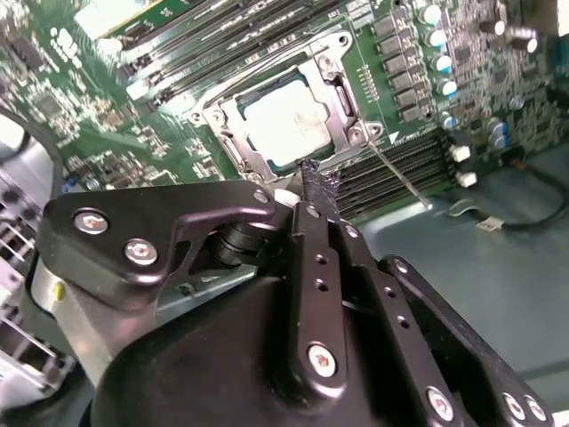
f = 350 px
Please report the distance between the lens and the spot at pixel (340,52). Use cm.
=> 19.0 centimeters.
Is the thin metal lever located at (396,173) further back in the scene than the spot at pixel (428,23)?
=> Yes.
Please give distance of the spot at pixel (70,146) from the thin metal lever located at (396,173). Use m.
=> 0.209 meters.
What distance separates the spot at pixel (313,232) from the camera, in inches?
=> 4.1 inches.
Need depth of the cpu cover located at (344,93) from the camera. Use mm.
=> 200 millimeters.
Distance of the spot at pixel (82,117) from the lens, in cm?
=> 21.0 centimeters.
